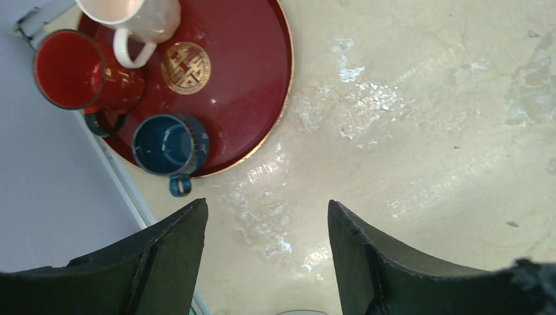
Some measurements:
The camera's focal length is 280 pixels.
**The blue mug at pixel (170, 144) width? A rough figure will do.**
Around 3 in.

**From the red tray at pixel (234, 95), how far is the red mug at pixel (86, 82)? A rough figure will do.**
Around 8 in.

